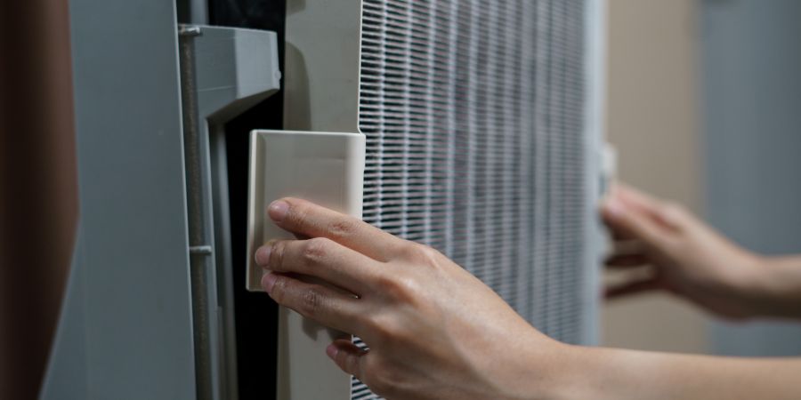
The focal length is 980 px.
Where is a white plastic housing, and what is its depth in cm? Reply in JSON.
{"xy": [300, 179], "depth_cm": 57.1}
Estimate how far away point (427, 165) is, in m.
0.650
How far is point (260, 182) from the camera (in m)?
0.572
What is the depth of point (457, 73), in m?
0.680
